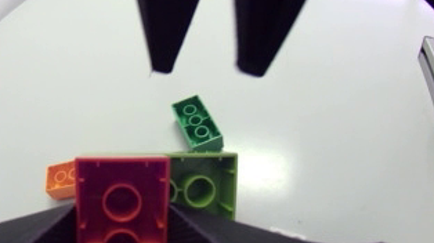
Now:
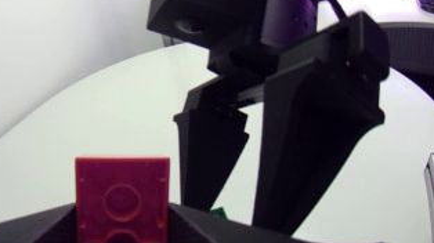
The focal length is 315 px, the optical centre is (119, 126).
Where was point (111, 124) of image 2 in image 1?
[63, 32]
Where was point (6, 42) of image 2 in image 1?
out of view
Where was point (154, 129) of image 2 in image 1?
[110, 28]
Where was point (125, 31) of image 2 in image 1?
out of view
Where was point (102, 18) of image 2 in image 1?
out of view
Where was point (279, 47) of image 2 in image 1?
out of view
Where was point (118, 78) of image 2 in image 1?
out of view
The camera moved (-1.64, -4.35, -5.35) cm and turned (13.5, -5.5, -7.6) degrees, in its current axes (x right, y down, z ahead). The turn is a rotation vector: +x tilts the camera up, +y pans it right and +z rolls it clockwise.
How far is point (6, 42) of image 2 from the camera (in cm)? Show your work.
Same point in image 1: out of view, so can't triangulate
Estimated depth ≈ 74.4 cm
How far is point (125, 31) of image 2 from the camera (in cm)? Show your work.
Same point in image 1: out of view, so can't triangulate
Estimated depth ≈ 113.1 cm
